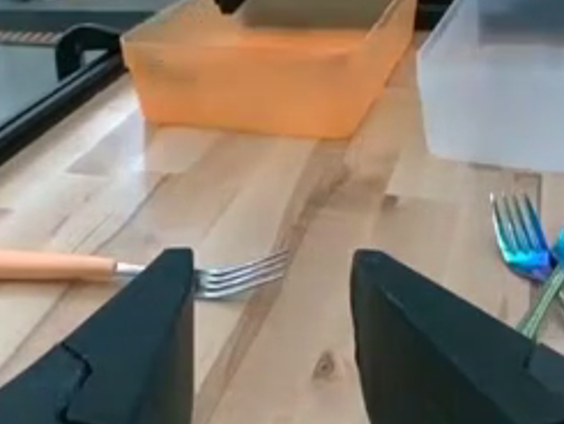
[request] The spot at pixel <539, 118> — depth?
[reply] 0.455 m.
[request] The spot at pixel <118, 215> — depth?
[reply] 0.454 m.
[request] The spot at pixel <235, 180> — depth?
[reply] 0.484 m.
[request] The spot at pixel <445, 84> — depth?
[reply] 0.462 m.
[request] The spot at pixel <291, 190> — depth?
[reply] 0.468 m.
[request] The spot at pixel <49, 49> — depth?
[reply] 3.580 m.
